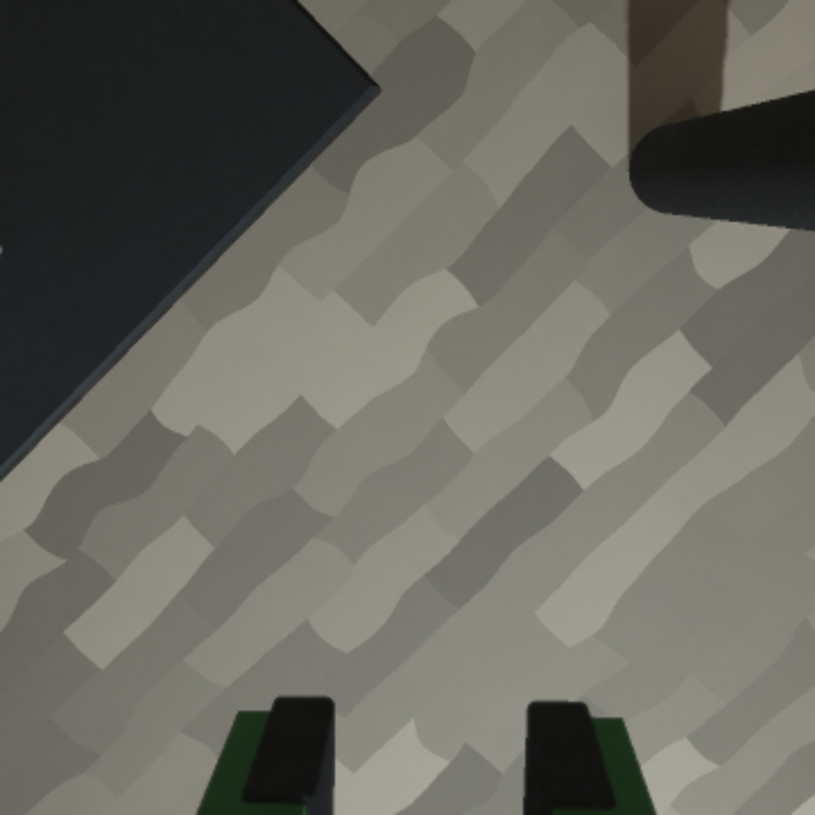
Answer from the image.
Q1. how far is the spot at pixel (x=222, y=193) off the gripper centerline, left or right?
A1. 0.078 m to the left

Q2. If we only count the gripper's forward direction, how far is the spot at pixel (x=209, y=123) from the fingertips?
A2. 0.300 m

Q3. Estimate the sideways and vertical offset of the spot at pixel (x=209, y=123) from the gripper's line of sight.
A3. 0.082 m to the left, then 0.094 m up

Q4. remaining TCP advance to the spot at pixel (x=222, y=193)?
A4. 0.300 m

